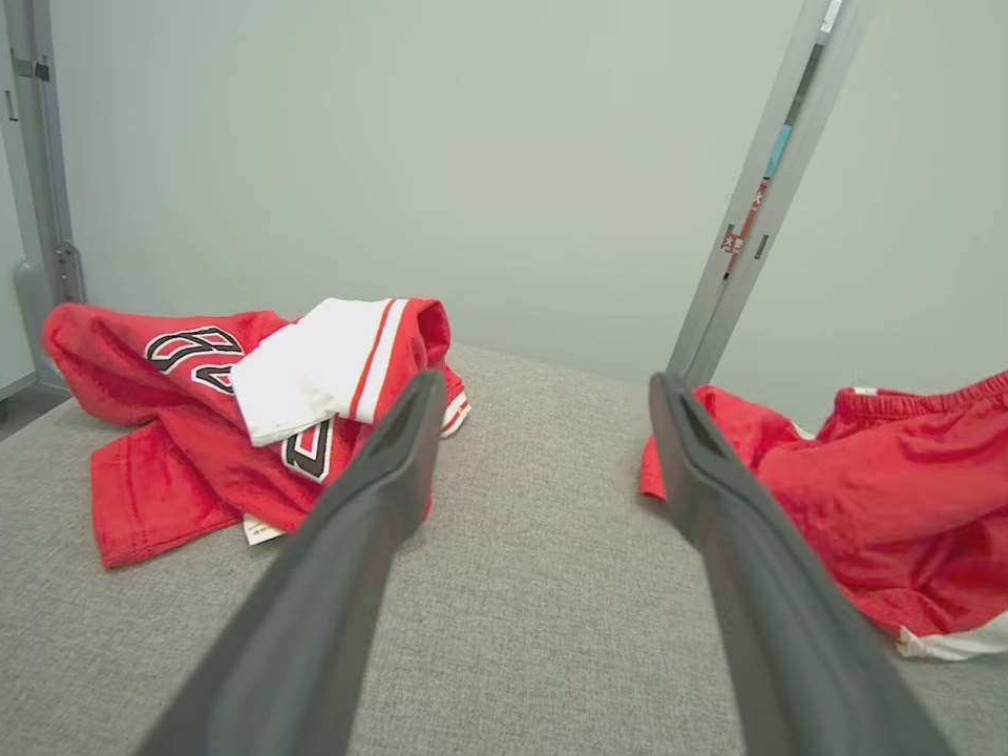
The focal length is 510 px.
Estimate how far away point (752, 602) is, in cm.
6.4
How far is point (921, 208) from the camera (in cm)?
68.8
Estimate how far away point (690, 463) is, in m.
0.083
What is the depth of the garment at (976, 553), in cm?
28.5
